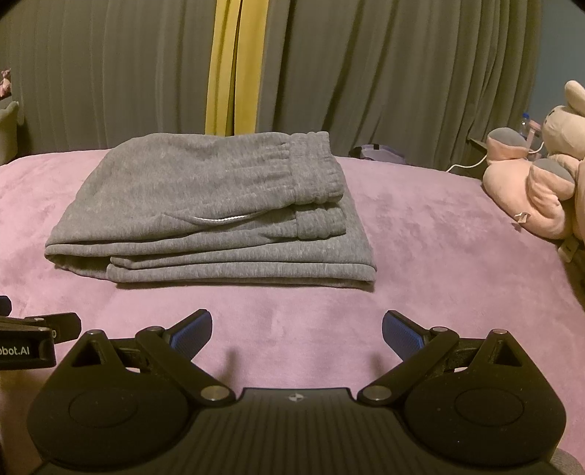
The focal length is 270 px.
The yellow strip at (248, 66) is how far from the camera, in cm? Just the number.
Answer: 107.0
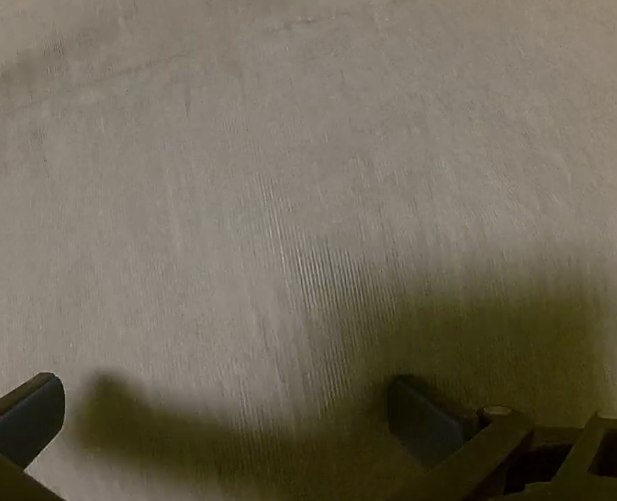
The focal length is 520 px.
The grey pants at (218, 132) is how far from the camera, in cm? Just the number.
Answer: 22.9
